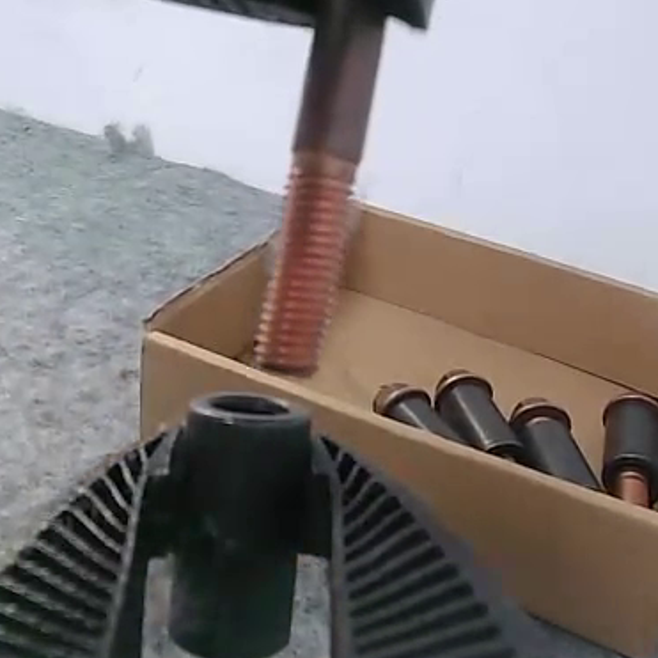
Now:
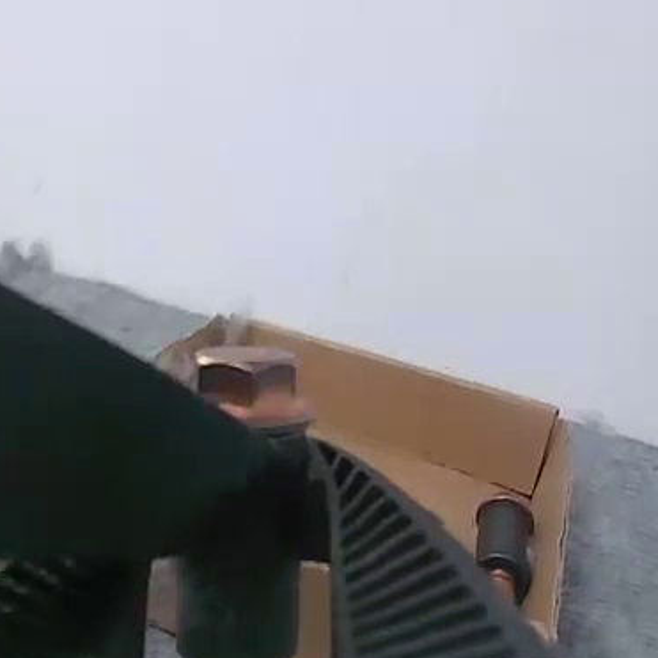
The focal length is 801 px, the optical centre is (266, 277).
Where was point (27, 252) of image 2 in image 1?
[130, 135]
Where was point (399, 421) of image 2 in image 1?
[518, 314]
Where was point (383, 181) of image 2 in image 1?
[509, 60]
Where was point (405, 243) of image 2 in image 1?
[528, 130]
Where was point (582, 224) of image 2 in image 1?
out of view
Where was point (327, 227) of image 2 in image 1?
[442, 112]
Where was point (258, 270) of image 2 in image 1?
[364, 158]
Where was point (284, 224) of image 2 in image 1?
[395, 108]
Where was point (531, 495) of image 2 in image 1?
out of view
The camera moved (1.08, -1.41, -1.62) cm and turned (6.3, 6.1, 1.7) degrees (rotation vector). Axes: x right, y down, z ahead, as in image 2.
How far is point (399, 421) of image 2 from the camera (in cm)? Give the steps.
Same point in image 1: (518, 314)
Lens distortion: small
Without the rotation = (518, 314) rotated by (-6.3, -6.1, -1.7) degrees = (431, 395)
Disparity in x = 431 - 399 = 32 px
Pixels from centre = 431 - 266 = 165 px
Depth = (focal length · move right - pixels from centre · move ahead) / disparity = (801 · 1.08 - 165 · (-1.62)) / 32 = (865.08 - (-267.3)) / 32 = 1132.38 / 32 = 35.4 cm
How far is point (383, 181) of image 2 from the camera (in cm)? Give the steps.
Same point in image 1: (509, 60)
Lens distortion: small
Without the rotation = (509, 60) rotated by (-6.3, -6.1, -1.7) degrees = (409, 151)
Disparity in y = 151 - 181 = -30 px
Pixels from centre = 151 - 277 = -126 px
Depth = (focal length · move down - pixels from centre · move ahead) / disparity = (801 · (-1.41) - (-126) · (-1.62)) / (-30) = (-1129.41 - 204.12) / (-30) = -1333.53 / (-30) = 44.5 cm
